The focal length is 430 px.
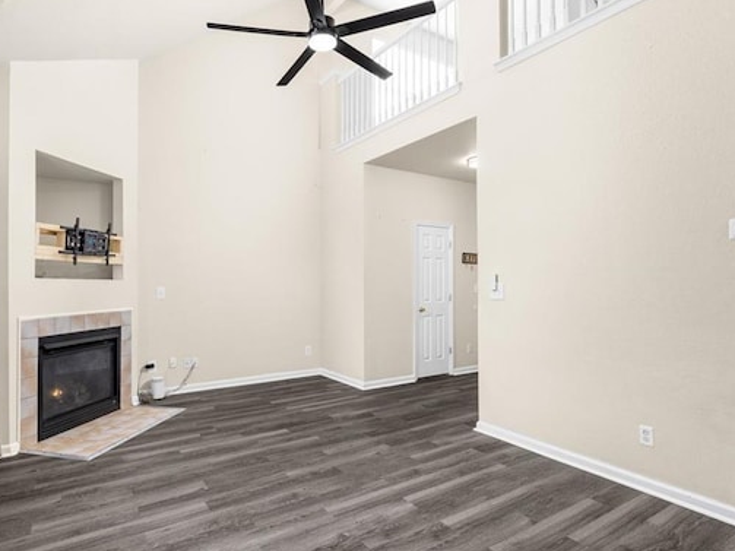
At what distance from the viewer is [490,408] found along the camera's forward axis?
12.0 feet

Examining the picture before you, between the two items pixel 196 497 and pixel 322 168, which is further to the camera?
pixel 322 168

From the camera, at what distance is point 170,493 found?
2.45m

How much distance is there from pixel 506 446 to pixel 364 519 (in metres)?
1.55

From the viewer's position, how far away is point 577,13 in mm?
3731

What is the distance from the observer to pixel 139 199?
4.42m

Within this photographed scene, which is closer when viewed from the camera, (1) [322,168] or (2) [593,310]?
(2) [593,310]

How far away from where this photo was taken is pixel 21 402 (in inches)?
119

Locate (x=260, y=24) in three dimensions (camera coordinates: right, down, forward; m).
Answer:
(-1.38, -3.20, 5.46)

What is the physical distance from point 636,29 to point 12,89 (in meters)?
4.25

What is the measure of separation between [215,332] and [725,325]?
177 inches

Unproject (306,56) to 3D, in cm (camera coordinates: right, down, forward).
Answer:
(-53, -186, 367)

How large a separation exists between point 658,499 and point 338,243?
395cm

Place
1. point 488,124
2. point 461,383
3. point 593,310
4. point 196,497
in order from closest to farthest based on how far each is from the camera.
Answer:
point 196,497
point 593,310
point 488,124
point 461,383

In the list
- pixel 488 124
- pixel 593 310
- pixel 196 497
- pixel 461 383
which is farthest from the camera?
pixel 461 383

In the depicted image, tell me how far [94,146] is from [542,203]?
12.6 feet

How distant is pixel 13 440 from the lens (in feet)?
9.71

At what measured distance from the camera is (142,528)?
2.08 m

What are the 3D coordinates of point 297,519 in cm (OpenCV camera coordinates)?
(-38, 129, 223)

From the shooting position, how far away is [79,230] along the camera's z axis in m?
3.52

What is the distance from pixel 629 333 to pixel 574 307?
0.37m

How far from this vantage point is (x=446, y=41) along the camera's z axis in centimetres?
423

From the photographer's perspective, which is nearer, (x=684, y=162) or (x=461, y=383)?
(x=684, y=162)
